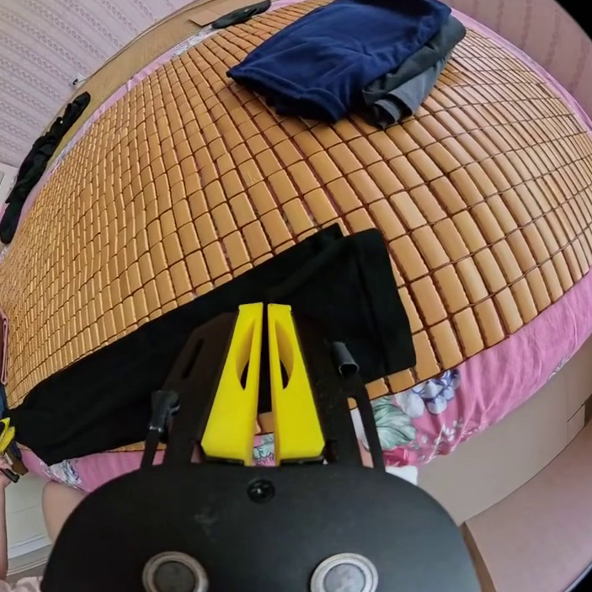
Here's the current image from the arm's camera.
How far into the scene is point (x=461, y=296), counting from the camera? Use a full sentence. Point (x=461, y=296) lies at roughly 17 cm from the camera.
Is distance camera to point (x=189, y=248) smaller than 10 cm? No
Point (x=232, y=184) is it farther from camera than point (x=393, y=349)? Yes
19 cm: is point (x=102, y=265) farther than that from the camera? Yes
